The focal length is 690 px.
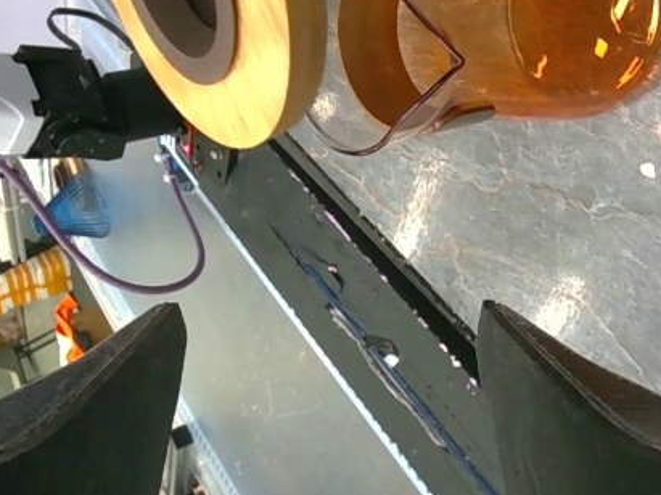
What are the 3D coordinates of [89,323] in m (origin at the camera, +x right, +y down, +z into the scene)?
(-1.078, 0.342, 3.114)

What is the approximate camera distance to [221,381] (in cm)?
76.6

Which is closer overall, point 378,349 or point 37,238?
point 378,349

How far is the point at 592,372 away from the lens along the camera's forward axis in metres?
0.103

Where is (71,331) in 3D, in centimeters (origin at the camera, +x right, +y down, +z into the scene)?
(-114.5, 37.4, 308.2)

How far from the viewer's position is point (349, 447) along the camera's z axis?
56.9 cm

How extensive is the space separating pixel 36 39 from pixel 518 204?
2.378 ft

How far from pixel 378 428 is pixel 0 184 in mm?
1191

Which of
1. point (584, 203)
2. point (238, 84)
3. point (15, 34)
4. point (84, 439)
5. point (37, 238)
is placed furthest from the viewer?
point (37, 238)

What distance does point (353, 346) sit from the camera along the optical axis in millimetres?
519

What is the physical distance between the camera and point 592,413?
0.086 meters

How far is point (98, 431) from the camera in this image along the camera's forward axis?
96 millimetres

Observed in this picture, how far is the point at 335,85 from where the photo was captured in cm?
45.0

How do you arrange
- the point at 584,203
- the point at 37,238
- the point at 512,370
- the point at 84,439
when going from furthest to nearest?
the point at 37,238 > the point at 584,203 > the point at 512,370 > the point at 84,439

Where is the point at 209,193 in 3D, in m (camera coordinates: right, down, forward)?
(-0.112, -0.050, 0.647)

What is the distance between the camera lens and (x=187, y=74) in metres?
0.195

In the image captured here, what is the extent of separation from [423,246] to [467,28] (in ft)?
0.715

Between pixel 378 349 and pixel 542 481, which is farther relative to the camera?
pixel 378 349

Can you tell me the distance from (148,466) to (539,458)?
0.065 m

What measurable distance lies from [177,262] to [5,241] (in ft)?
3.037

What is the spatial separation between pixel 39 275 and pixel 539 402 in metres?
4.870

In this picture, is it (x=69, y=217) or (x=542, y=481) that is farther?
(x=69, y=217)

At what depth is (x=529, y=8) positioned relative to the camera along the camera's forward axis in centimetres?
23.0
